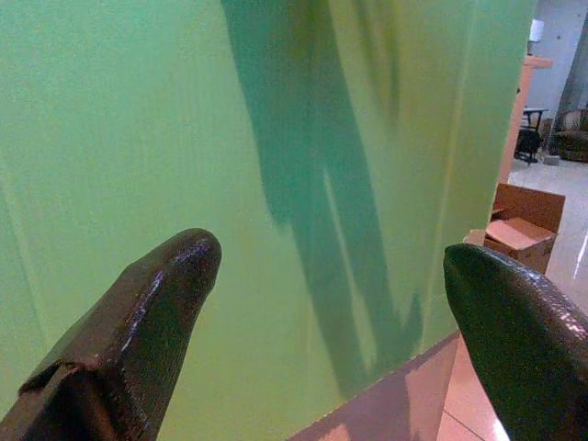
The image puts the point at (x=104, y=29) at a depth of 148 millimetres.
From the lens, the point at (x=231, y=94) is about 188 millimetres away.
Measured from the camera, the farther of the point at (x=224, y=31) and the point at (x=299, y=344) is the point at (x=299, y=344).
Along the camera's viewing axis, the point at (x=116, y=294) is 70 millimetres out.
From the point at (x=299, y=344) to the point at (x=116, y=294) it is 210 millimetres.
